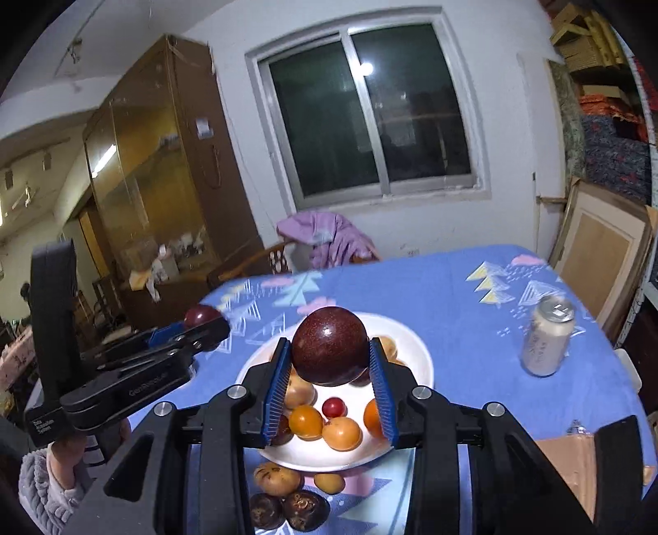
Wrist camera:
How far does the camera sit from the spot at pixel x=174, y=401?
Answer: About 336 millimeters from the camera.
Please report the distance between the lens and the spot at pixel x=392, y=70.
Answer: Looks like 991 millimeters.
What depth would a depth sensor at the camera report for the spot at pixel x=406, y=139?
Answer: I'd say 1184 millimeters.
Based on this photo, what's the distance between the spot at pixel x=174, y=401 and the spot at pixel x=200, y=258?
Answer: Looks like 1154 millimeters.
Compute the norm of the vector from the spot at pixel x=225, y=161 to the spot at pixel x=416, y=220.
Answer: Around 1105 millimeters.
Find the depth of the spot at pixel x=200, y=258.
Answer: Roughly 1328 millimeters.
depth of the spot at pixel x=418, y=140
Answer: Around 1173 millimeters.
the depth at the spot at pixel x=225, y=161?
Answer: Maybe 1228 millimeters.
